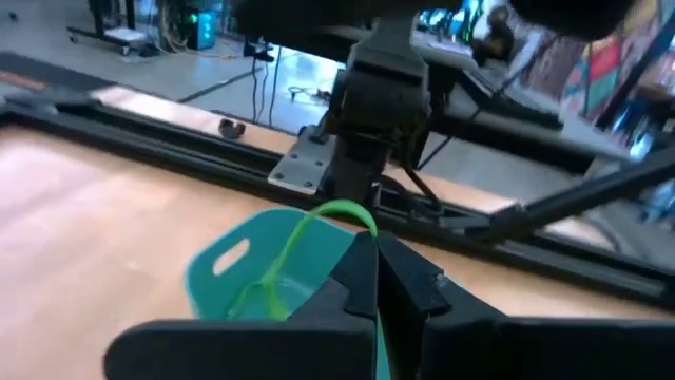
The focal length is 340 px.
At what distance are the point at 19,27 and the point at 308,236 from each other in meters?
4.60

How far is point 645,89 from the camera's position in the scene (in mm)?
3012

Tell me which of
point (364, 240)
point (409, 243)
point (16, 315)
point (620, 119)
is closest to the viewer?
point (364, 240)

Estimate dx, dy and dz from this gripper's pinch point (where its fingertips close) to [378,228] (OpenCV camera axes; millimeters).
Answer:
(28, 17, 238)

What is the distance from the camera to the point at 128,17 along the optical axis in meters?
3.68

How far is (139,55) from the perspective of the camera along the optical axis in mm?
3444

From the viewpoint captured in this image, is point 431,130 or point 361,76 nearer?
point 361,76

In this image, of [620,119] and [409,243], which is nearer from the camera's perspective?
[409,243]

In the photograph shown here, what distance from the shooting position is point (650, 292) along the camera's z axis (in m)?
0.34

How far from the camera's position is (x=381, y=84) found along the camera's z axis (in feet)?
0.94

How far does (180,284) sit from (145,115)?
26.8cm

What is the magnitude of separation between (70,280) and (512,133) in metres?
0.65

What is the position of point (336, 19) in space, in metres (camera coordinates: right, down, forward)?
(-0.001, -0.050, 0.099)

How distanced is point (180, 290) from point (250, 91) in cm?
329.8

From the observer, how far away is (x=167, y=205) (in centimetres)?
30.7

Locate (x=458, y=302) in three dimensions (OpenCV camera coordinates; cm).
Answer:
(2.2, 2.0, 6.3)

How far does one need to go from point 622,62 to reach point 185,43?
453.5 centimetres

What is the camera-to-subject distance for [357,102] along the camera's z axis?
0.947ft

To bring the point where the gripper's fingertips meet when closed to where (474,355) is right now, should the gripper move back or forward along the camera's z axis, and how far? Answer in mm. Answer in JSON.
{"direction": "back", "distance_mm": 68}

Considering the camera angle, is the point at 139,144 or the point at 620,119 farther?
the point at 620,119

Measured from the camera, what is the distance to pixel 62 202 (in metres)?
0.28

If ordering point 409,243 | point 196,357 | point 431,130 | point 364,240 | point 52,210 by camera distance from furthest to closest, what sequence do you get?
1. point 431,130
2. point 409,243
3. point 52,210
4. point 364,240
5. point 196,357

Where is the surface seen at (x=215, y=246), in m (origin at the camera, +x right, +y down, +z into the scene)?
(-0.070, 0.030, 0.193)

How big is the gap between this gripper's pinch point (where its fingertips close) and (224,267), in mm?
152

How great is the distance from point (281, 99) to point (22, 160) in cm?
311.7

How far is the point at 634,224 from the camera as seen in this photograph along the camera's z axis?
101.60 inches

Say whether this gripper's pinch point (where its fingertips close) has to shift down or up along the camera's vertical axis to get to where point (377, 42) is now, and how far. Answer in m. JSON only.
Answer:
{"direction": "up", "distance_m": 0.149}
